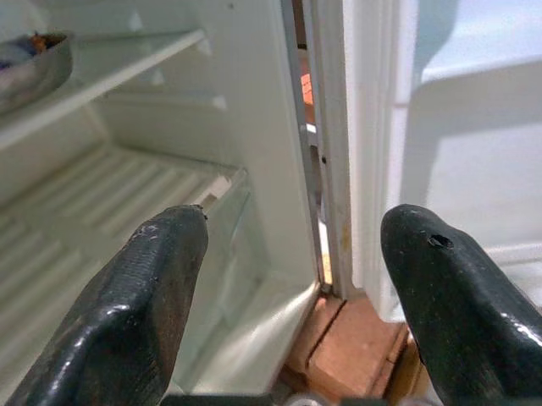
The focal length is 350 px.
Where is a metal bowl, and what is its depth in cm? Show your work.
Pixel: (32, 78)
Opposite edges: (24, 61), (50, 91)
Apparent size = sqrt((50 - 24)**2 + (91 - 61)**2) = 40 px
Real size ~ 2.9 cm
Depth = focal length * real size / apparent size = 350 * 2.9 / 40 = 25.4 cm
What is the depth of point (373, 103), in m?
0.26
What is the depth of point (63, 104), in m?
0.28
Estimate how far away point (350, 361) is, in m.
0.53
